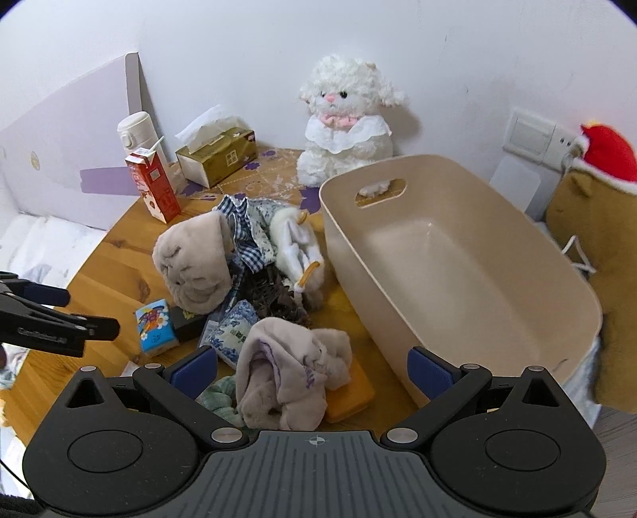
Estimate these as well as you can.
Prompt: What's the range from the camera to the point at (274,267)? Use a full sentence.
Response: Judging by eye, the point at (274,267) is 13.6 inches from the camera.

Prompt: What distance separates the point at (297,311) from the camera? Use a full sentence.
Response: The point at (297,311) has a depth from the camera of 12.2 inches.

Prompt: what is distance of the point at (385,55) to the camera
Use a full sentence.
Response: From where the picture was taken, the point at (385,55) is about 15.0 inches away.

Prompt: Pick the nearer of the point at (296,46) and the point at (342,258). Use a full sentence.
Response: Out of the point at (296,46) and the point at (342,258), closest to the camera is the point at (342,258).

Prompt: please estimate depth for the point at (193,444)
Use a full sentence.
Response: Seen from the camera, the point at (193,444) lies at a depth of 2.0 inches.

